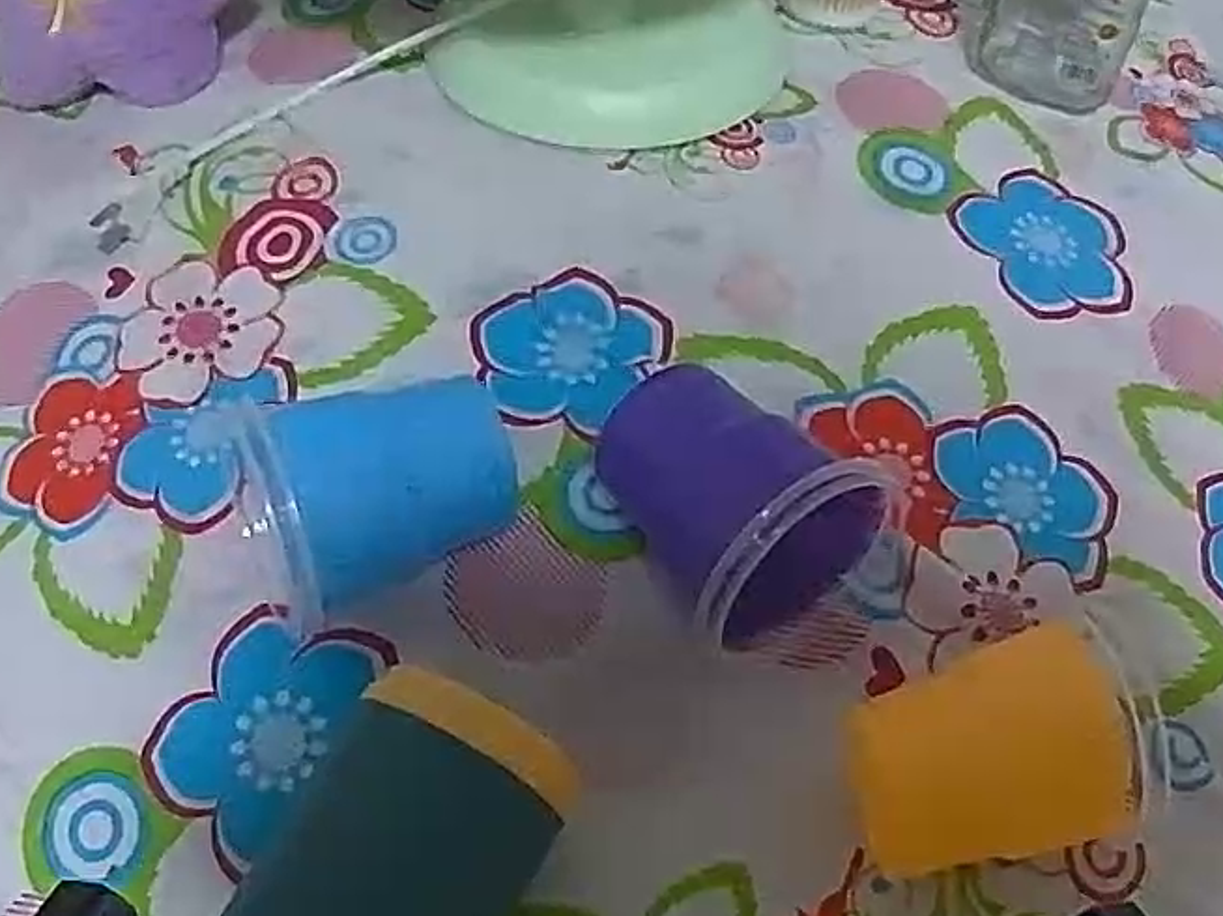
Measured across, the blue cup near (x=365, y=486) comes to 6.0 cm.
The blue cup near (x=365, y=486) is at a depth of 33.2 cm.
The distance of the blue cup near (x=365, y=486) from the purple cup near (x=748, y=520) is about 11.1 cm.
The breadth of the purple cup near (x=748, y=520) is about 6.1 cm.
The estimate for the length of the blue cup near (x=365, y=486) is 8.6 cm.
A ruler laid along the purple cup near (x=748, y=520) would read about 9.3 cm.
